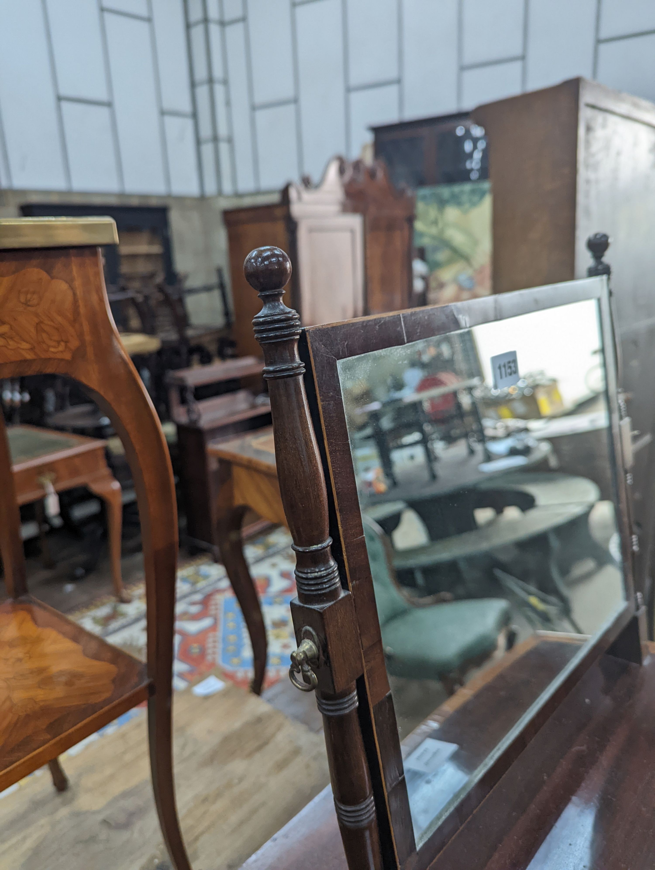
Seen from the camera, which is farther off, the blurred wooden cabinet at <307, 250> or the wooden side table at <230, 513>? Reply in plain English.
As for the blurred wooden cabinet at <307, 250> and the wooden side table at <230, 513>, the farther away is the blurred wooden cabinet.
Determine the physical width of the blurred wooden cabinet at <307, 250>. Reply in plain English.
The blurred wooden cabinet at <307, 250> has a width of 1.08 m.
